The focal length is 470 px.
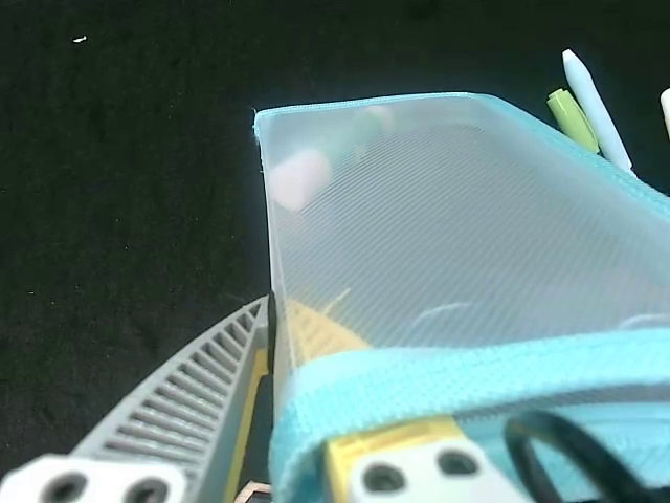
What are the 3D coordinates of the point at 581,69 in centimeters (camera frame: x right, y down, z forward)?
(14.8, -10.1, 27.4)

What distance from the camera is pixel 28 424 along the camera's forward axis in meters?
0.282

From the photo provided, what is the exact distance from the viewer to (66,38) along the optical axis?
282 mm

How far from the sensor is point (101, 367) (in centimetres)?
28.1

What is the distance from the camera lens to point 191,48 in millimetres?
283

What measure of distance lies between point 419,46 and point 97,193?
208 mm

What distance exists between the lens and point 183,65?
0.927ft

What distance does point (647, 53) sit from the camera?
0.279 metres

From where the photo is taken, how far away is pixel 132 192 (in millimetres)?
281

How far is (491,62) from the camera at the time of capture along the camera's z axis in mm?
280

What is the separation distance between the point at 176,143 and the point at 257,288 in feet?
0.322

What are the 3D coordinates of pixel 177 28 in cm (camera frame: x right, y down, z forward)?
(-8.6, -12.8, 28.3)

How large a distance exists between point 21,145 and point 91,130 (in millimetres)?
42

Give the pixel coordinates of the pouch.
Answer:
[440,232]

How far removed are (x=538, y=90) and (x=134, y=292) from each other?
10.44 inches
